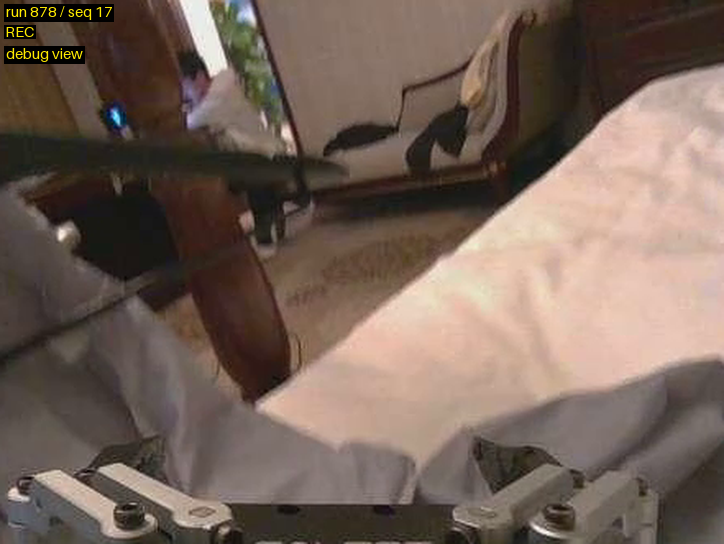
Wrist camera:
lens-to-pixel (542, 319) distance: 578 millimeters
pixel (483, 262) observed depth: 726 millimeters
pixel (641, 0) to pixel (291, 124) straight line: 2465 millimeters
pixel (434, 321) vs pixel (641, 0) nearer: pixel (434, 321)
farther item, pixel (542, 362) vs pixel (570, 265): pixel (570, 265)
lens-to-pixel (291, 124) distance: 4579 millimeters
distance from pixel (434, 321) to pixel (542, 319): 100 millimeters
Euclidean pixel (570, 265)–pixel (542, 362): 153 millimeters
